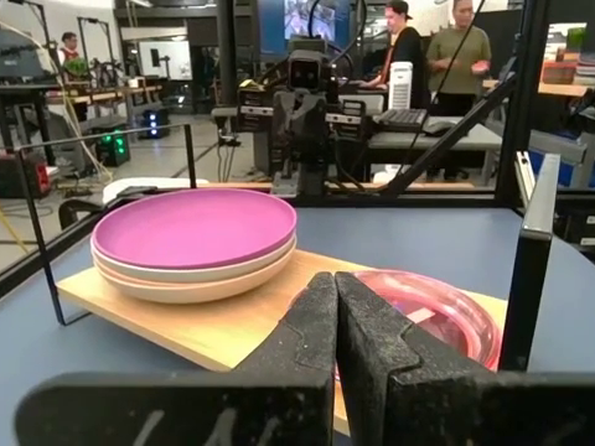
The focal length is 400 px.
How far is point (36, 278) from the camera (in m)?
0.509
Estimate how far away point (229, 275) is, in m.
0.333
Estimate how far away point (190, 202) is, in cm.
48.1
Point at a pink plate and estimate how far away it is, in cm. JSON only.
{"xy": [201, 228], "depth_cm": 44.5}
